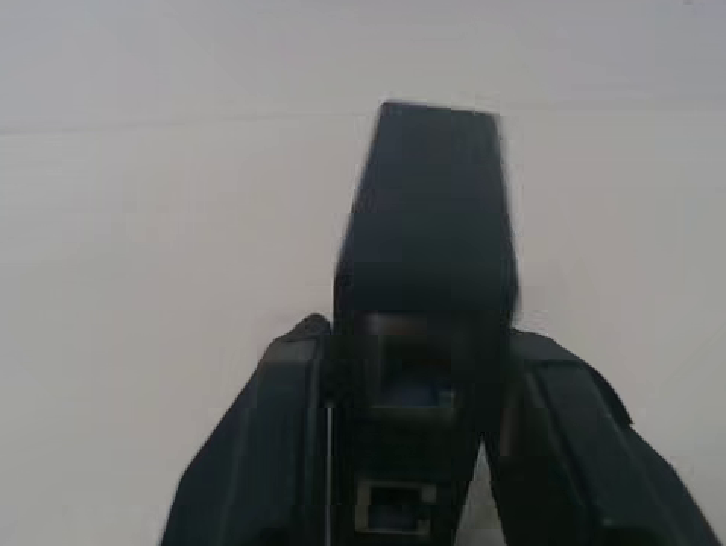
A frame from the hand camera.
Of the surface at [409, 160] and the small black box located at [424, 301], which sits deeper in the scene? The surface at [409, 160]
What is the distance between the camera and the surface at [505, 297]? 76 mm
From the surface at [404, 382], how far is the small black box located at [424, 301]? 12 mm
